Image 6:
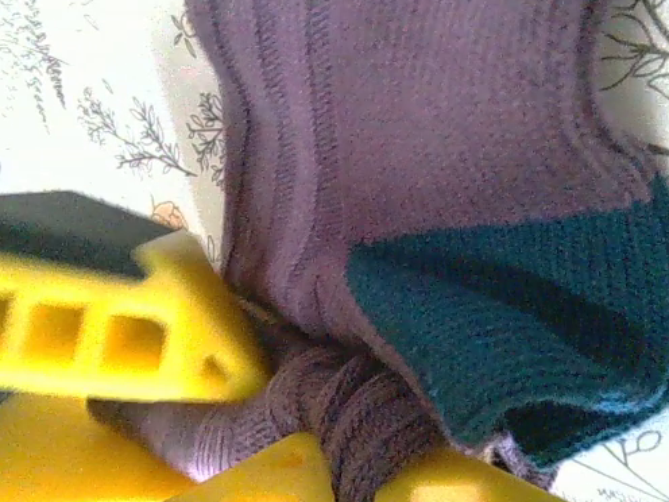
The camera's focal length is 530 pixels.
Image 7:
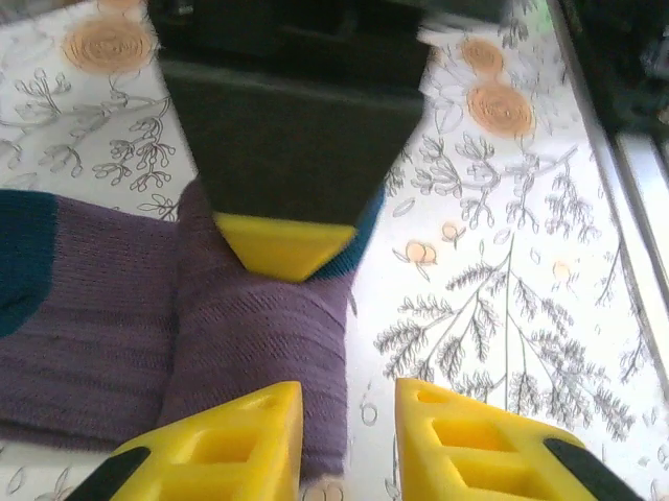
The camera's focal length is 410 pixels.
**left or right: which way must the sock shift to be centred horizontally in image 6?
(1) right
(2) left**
(2)

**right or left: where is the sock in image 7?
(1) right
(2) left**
(2)

